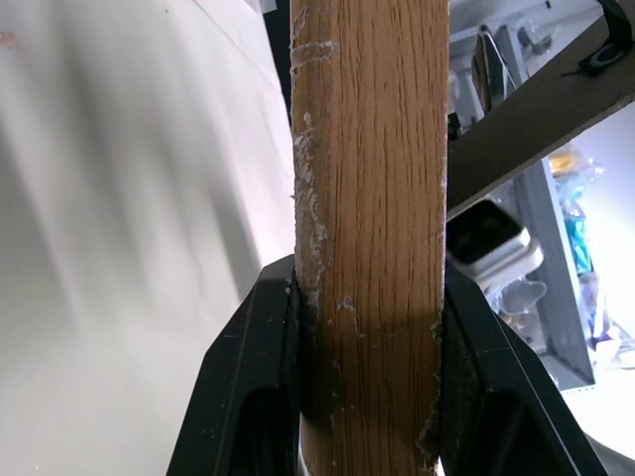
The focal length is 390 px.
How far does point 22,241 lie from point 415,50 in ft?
0.485

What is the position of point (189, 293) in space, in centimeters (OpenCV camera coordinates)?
(-7.9, 3.3, 24.0)

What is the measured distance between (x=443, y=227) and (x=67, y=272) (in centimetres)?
15.2

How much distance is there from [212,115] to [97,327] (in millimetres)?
244

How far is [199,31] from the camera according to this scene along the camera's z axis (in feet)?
1.252

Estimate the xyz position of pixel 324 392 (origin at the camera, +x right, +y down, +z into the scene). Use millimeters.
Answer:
(1, 28, 72)

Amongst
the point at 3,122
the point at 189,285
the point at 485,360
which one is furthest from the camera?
the point at 189,285

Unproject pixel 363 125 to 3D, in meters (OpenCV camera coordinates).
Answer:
(0.008, -0.020, 0.070)

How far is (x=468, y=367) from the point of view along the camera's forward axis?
0.201 ft

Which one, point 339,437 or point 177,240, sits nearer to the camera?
point 339,437

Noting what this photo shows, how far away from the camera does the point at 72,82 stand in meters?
0.191

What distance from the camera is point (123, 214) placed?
0.663 ft

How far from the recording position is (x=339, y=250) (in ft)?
0.229

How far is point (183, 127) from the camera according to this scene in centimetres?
29.5

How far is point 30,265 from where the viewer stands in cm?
14.2

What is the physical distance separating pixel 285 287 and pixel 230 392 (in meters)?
0.023

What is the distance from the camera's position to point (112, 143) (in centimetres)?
20.9

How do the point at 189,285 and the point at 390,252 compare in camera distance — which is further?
the point at 189,285

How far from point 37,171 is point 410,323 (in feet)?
0.525

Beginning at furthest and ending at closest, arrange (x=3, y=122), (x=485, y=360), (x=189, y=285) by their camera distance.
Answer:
(x=189, y=285) → (x=3, y=122) → (x=485, y=360)

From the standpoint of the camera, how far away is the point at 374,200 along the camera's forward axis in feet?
0.229

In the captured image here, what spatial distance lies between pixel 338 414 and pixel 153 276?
16.8cm
